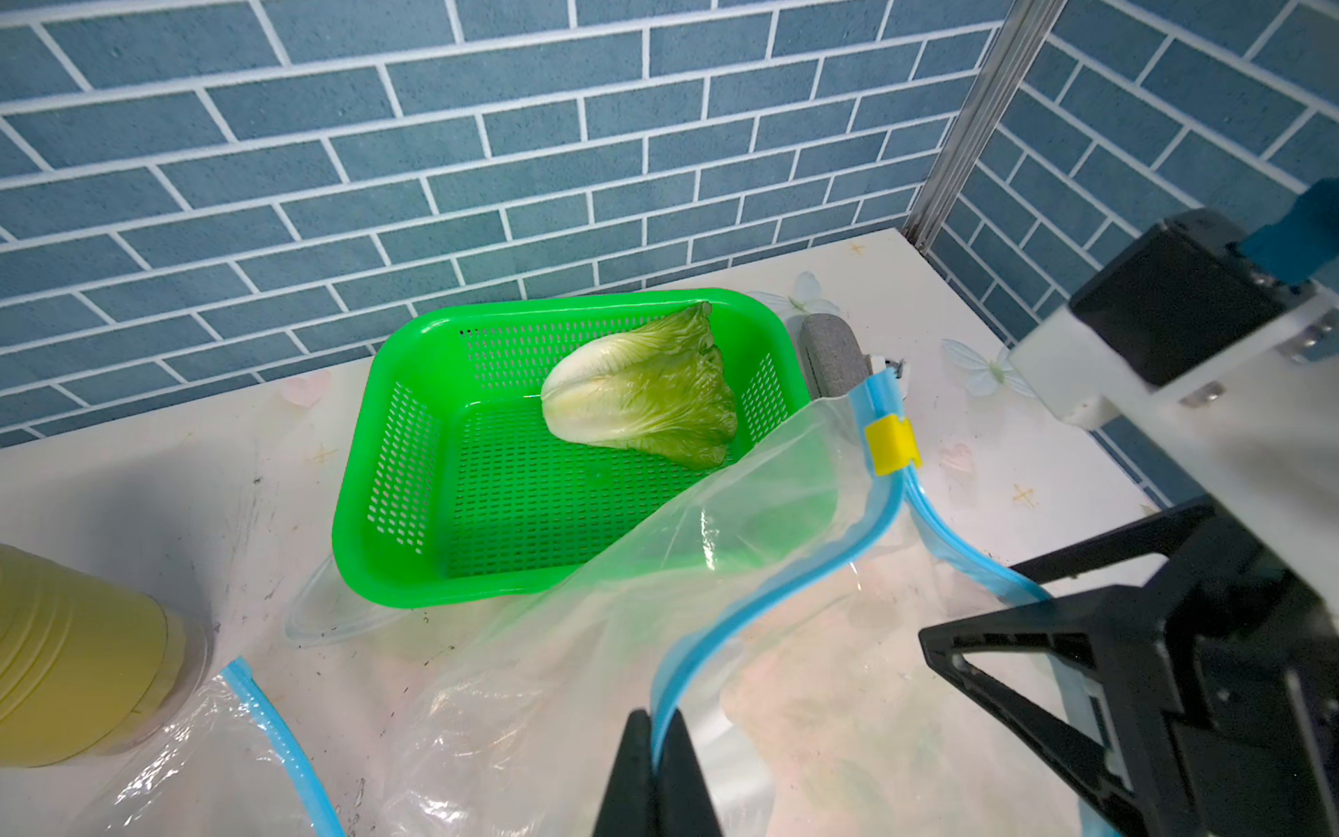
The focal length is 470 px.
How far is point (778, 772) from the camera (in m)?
0.350
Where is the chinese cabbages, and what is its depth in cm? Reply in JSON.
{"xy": [641, 394], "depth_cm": 40.5}
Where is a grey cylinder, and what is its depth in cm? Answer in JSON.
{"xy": [833, 355], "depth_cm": 49.8}
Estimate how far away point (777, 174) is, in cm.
55.4
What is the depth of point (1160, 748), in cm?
10.1
